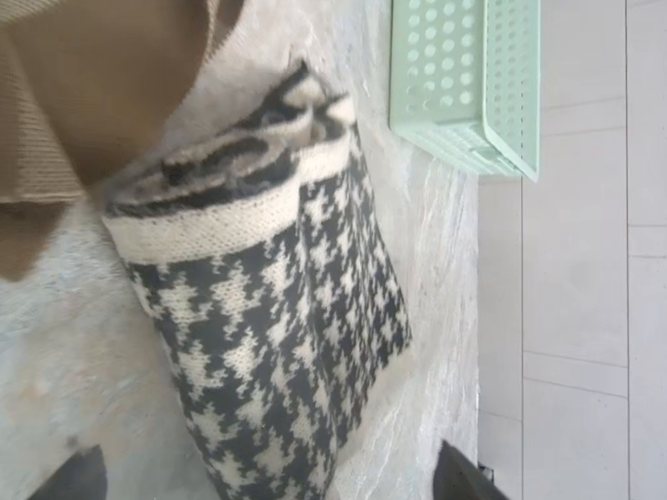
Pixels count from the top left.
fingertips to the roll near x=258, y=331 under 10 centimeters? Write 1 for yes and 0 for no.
1
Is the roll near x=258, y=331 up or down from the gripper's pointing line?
down
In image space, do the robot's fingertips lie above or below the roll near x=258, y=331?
below
